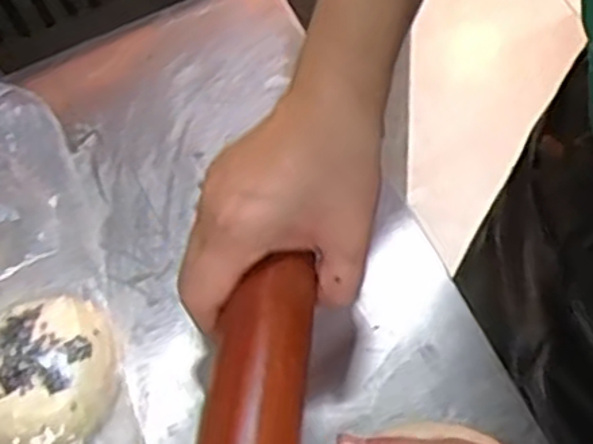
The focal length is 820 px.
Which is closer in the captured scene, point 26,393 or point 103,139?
point 26,393

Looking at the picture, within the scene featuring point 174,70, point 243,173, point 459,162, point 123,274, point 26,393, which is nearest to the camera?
point 243,173

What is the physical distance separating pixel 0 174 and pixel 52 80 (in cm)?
7.6

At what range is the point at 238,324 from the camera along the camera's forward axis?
36.8 cm

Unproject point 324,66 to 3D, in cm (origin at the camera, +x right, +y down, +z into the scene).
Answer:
(1.3, -7.2, 37.5)

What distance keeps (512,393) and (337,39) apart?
209mm

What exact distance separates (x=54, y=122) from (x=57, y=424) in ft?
0.67

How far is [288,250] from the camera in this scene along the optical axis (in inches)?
14.84

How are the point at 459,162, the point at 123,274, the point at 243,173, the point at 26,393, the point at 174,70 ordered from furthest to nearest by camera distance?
the point at 459,162, the point at 174,70, the point at 123,274, the point at 26,393, the point at 243,173

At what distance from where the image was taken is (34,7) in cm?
64.7

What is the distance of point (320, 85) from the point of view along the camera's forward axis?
0.38 m

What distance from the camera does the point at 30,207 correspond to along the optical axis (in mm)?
497

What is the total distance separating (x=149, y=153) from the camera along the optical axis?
0.52m

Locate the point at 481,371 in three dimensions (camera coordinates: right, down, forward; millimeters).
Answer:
(100, 81, 440)

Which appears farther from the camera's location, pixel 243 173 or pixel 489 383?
pixel 489 383

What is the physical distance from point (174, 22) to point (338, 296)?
0.27 metres

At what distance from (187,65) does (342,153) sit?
214 mm

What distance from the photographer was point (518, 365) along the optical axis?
62.3 cm

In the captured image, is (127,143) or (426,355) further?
(127,143)

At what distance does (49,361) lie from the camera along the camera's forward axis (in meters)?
0.43

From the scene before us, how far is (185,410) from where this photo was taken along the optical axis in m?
0.45

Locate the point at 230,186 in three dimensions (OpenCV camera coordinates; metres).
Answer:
(-0.030, -0.016, 0.373)

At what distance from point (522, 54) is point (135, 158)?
1.20m
